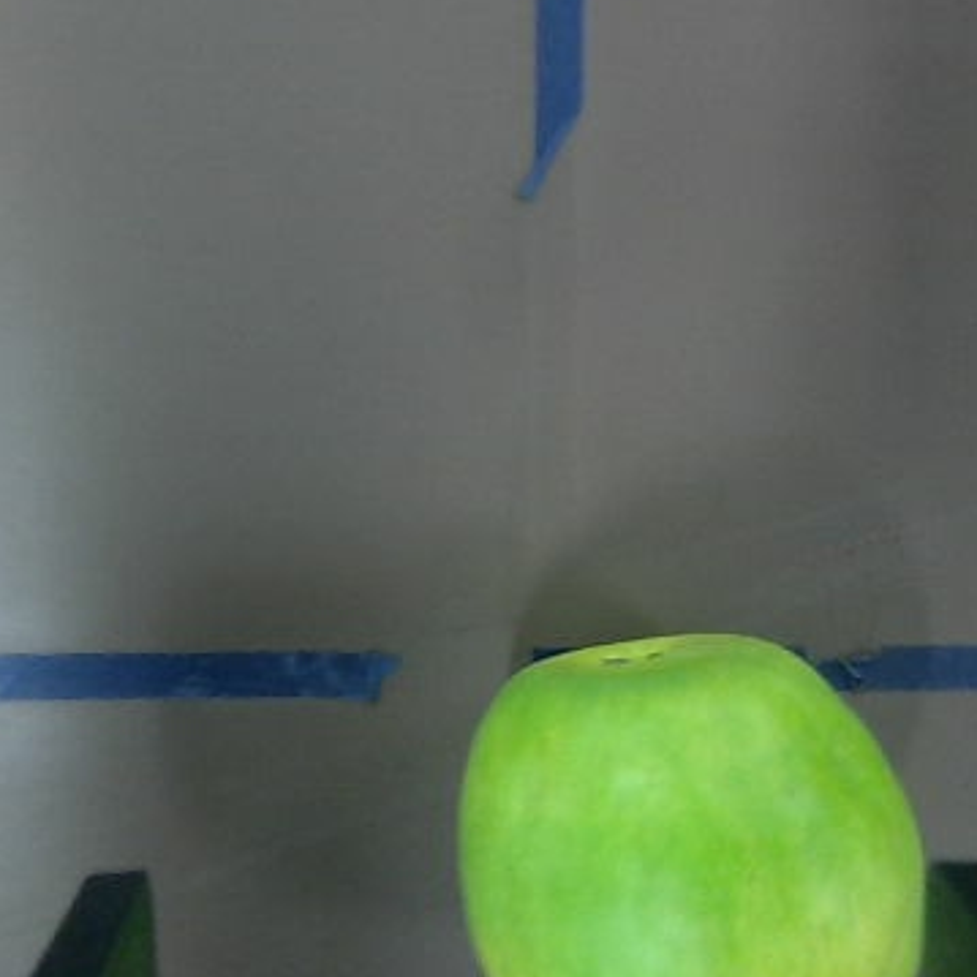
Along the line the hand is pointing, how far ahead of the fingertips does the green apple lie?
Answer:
35 millimetres
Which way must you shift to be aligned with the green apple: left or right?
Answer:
Right
